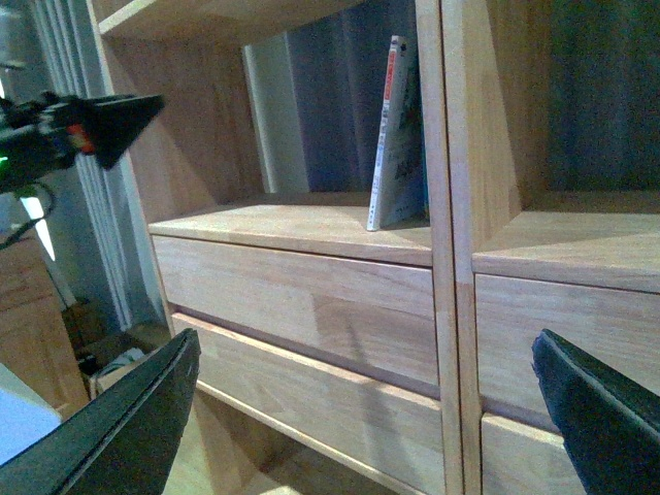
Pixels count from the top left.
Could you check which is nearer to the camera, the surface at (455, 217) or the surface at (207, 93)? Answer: the surface at (455, 217)
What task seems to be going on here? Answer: Possibly reaching toward the shelving unit
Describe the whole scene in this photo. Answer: A light wooden shelving unit with flat panels below its shelf fills most of the view, and a thin book or booklet stands upright on the shelf. Grey-blue curtains hang at the left, where a blurry black and red device also reaches in. Two dark gripper fingers show at the lower left and right.
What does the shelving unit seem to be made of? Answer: It seems to be made of light-coloured wood.
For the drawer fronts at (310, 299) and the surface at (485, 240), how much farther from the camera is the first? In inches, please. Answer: around 5.6 inches
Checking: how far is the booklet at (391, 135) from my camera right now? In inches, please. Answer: around 17.4 inches
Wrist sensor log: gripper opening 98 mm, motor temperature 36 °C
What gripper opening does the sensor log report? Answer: 98 mm
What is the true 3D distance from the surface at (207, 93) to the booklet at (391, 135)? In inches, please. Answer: around 19.7 inches
